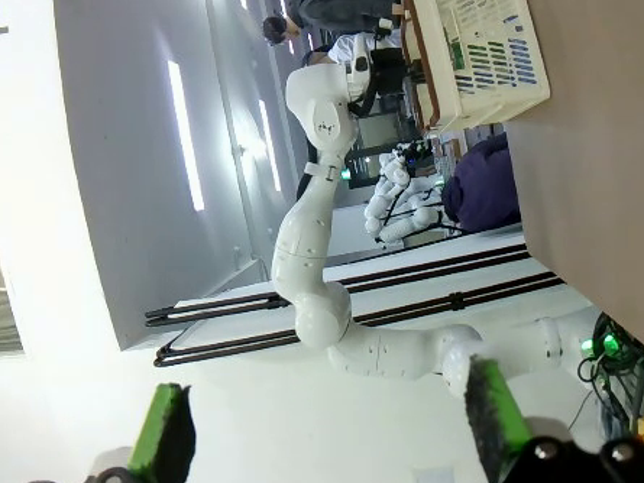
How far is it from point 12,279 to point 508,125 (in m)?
2.541

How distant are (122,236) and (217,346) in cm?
106.8

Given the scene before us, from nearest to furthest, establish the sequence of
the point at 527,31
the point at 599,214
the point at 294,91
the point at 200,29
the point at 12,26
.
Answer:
the point at 599,214 < the point at 527,31 < the point at 294,91 < the point at 12,26 < the point at 200,29

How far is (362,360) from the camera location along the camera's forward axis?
1088mm

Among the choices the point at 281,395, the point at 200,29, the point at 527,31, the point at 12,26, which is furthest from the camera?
the point at 200,29

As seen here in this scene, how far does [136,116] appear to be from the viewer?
9.663ft

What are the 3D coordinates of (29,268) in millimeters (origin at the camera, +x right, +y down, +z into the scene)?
(-1545, 145, 2439)

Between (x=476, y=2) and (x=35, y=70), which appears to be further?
(x=35, y=70)

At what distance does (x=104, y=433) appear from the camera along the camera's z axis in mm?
2359

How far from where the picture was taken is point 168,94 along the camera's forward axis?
3.355m

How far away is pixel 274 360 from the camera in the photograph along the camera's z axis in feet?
6.331

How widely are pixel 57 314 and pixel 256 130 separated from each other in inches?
110.83

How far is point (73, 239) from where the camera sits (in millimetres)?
2383

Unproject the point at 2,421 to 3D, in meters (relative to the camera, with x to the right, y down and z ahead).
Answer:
(-1.901, 1.071, 2.534)

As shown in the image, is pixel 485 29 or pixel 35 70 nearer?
pixel 485 29

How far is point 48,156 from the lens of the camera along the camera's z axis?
2.335 metres

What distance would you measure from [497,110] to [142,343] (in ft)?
7.190

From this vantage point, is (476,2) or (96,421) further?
(96,421)

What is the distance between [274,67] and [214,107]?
1763mm

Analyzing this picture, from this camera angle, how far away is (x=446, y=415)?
1.922 m

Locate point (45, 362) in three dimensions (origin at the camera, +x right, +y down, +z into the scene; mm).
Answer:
(-1519, 665, 2518)

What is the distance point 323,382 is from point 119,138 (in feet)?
5.893

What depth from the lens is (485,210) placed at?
2172mm
